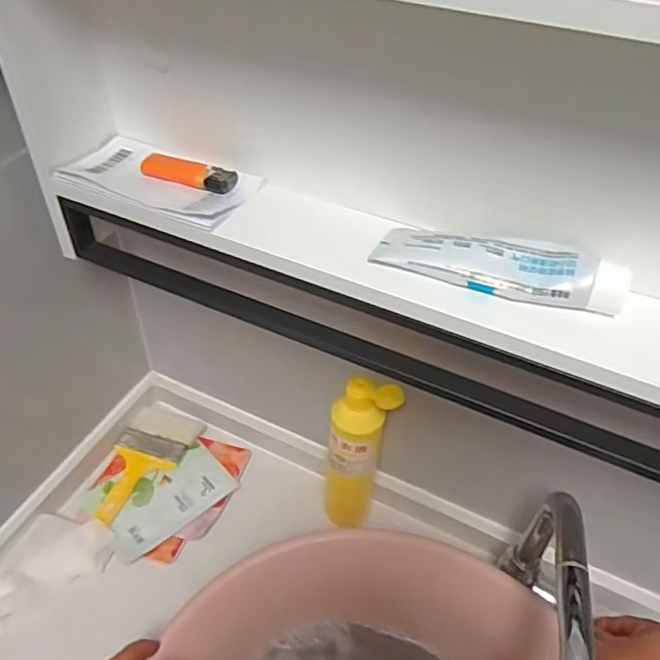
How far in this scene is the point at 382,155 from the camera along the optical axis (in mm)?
651

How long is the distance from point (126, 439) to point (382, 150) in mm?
487

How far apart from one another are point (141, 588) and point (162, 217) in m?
0.44

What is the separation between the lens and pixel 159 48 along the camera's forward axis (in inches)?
20.59

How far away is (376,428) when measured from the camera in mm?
593

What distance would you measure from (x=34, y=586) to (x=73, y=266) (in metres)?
0.34

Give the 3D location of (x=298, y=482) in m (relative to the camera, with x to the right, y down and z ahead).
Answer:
(-0.042, 0.202, 0.798)

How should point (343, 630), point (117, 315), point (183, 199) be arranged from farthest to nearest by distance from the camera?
1. point (117, 315)
2. point (343, 630)
3. point (183, 199)

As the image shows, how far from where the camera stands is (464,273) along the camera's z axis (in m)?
0.41

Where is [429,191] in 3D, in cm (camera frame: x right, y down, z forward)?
(11.1, -15.5, 66.6)

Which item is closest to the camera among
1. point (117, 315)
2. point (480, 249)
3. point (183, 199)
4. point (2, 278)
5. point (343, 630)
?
point (480, 249)

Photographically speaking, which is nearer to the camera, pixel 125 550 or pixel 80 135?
pixel 80 135

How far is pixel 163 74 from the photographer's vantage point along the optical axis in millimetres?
539

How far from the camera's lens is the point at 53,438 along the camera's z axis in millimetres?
702

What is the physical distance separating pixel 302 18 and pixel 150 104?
0.17m

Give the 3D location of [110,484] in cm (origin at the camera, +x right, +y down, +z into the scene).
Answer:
(-27.2, 19.1, 73.5)

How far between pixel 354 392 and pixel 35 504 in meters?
0.41

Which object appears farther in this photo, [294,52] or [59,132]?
[294,52]

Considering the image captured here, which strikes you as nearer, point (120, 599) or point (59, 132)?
point (59, 132)

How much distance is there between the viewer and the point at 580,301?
0.39m

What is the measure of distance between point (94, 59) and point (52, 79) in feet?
0.13

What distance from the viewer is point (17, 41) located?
0.43 metres

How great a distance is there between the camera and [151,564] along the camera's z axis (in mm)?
673
